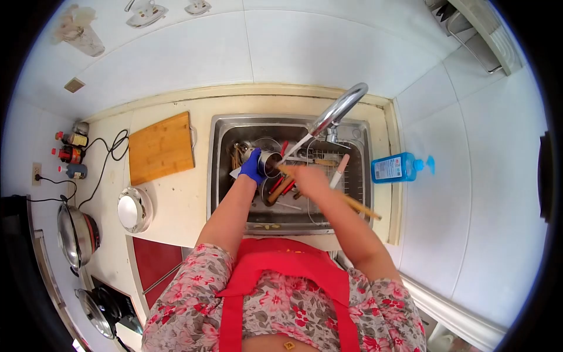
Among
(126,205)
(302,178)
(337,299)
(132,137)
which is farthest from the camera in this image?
(132,137)

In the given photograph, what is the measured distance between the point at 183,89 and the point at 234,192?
1.613 ft

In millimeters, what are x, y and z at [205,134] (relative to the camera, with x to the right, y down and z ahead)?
(-260, -160, 614)

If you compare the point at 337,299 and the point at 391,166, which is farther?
the point at 391,166

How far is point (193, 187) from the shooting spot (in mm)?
601

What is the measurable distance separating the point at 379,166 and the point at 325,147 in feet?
0.77

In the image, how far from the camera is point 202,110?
628 millimetres

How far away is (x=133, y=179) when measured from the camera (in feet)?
1.93

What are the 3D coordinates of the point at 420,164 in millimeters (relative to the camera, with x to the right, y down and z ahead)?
(434, -40, 415)

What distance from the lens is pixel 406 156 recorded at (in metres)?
0.46

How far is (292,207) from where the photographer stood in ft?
2.64

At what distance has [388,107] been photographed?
0.63 m

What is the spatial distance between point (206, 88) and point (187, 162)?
0.944ft

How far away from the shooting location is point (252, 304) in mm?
190

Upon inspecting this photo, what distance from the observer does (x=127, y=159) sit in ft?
1.95

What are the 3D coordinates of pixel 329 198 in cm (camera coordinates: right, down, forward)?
(11.5, 4.6, 38.4)

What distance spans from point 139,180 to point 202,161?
1.017ft

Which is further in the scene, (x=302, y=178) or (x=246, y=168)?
(x=246, y=168)

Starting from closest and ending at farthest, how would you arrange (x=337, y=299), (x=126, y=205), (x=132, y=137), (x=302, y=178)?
(x=337, y=299)
(x=302, y=178)
(x=126, y=205)
(x=132, y=137)

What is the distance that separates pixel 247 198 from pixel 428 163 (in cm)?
51.9

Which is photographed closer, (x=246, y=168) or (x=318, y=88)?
(x=246, y=168)

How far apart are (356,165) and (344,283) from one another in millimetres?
522

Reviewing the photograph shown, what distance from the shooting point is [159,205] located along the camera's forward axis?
601mm
